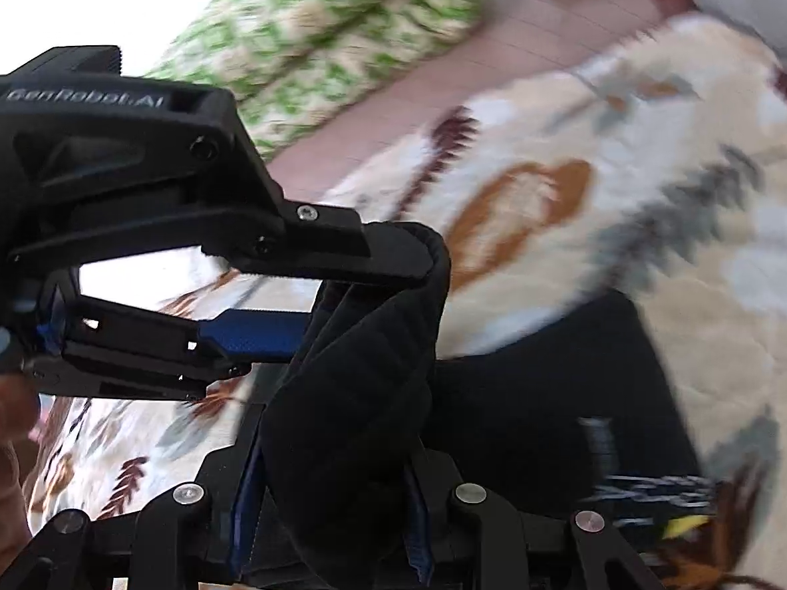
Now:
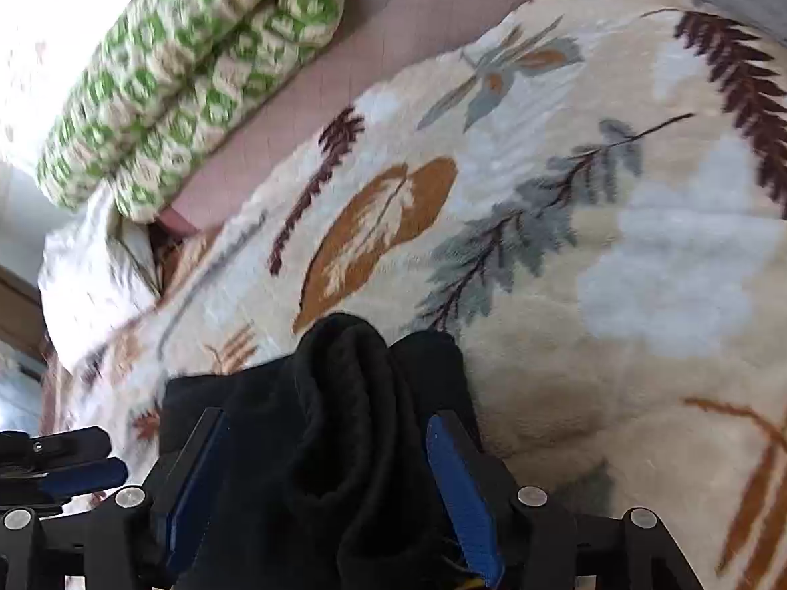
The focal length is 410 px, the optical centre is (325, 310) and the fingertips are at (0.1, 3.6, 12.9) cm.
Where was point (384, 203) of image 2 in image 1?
[520, 194]
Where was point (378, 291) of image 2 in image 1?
[526, 269]
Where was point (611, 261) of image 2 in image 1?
[748, 254]
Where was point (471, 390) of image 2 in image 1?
[655, 353]
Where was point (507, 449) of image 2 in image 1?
[691, 402]
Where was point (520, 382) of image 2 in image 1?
[692, 347]
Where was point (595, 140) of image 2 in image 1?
[718, 159]
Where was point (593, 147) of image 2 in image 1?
[720, 166]
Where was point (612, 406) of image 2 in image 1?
[770, 363]
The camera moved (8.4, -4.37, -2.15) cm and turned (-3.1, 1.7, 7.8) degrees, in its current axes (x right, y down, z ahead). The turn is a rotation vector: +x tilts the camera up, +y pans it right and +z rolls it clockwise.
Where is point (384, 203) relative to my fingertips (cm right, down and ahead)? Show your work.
Match in image 1: (520, 194)
Lens distortion: too large to triangulate
Estimated depth ≈ 30.6 cm
Right of the camera ≈ 4.6 cm
Down from the camera ≈ -8.2 cm
Offset = (right, down, depth) − fingertips = (4.6, -8.2, 30.6) − (0.1, 3.6, 12.9) = (4.5, -11.8, 17.7) cm
Is that point where the fingertips would close? no
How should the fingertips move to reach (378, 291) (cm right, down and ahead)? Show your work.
Match in image 1: (526, 269)
Lens distortion: too large to triangulate
Estimated depth ≈ 25.9 cm
Right of the camera = (x − centre x) × depth ÷ focal length = (378 − 325) × 25.9 ÷ 410 = 3.3 cm
Down from the camera = (y − centre y) × depth ÷ focal length = (291 − 310) × 25.9 ÷ 410 = -1.2 cm
Offset = (right, down, depth) − fingertips = (3.3, -1.2, 25.9) − (0.1, 3.6, 12.9) = (3.2, -4.8, 13.0) cm
Is that point where the fingertips would close? no
